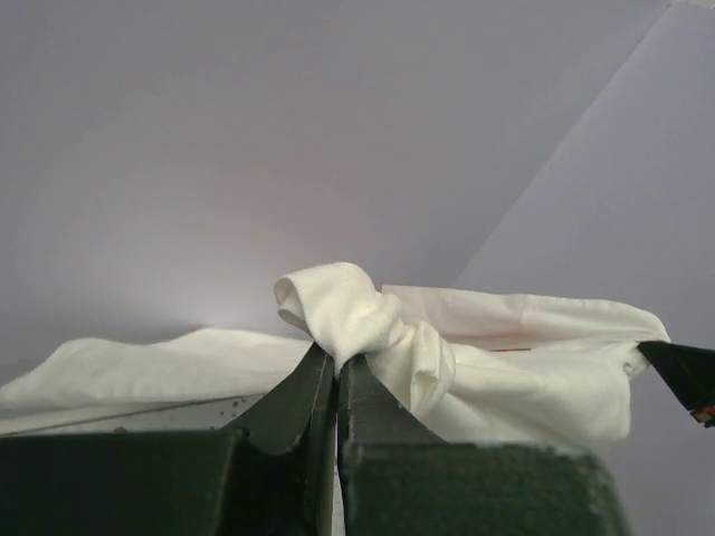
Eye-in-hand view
Give me the depth of the spot at (363,144). (in cm)
~57.9 cm
need distance the spot at (427,476) to the spot at (363,144)
(in cm)
~57.8 cm
How far away does the spot at (516,213) sit from the point where this was shot (cm)?
~91.4 cm
